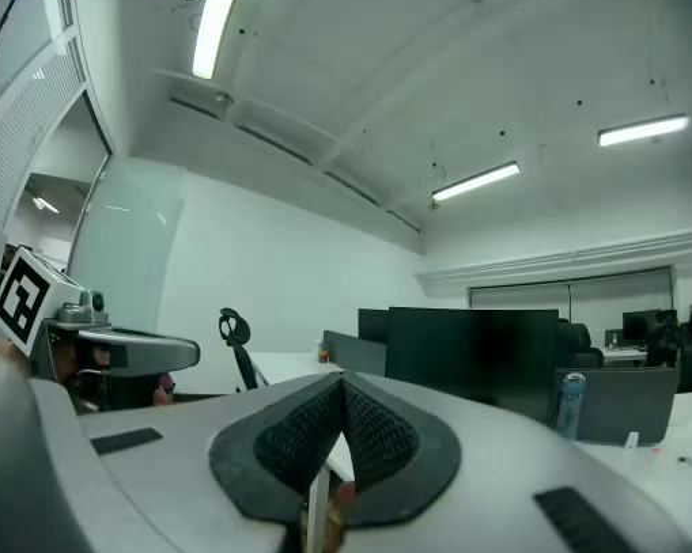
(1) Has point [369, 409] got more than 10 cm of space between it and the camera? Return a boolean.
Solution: false
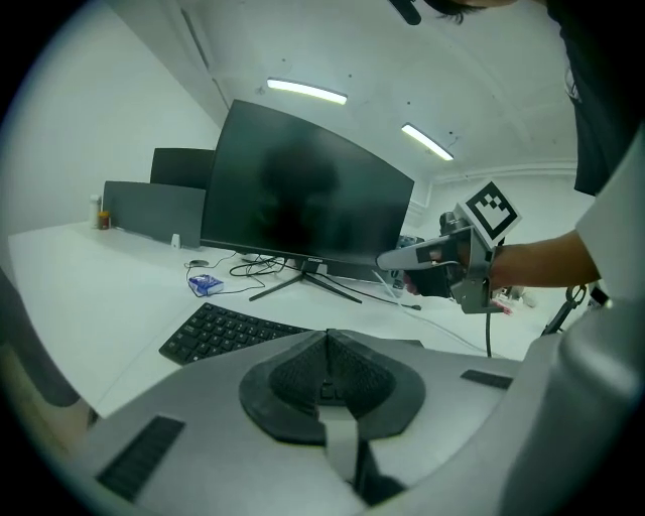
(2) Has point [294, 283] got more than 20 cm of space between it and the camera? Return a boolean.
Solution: true
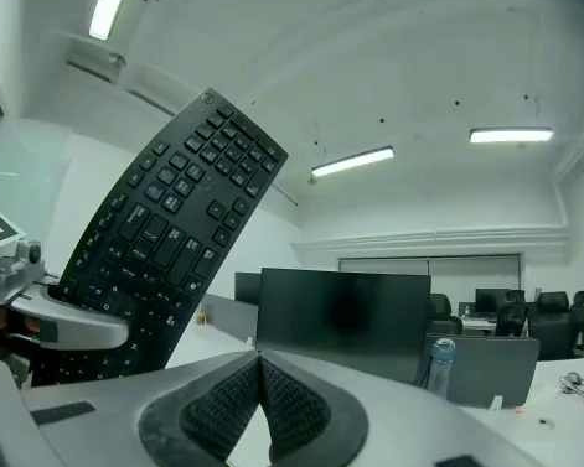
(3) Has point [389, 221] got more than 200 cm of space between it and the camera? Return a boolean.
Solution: true
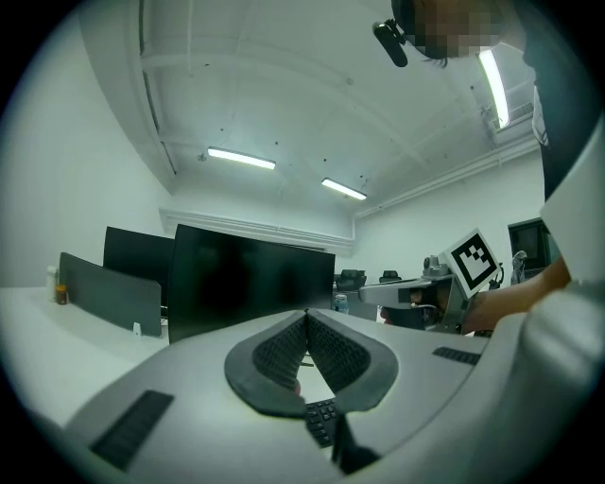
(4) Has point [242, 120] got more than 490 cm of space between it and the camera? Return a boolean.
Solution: false
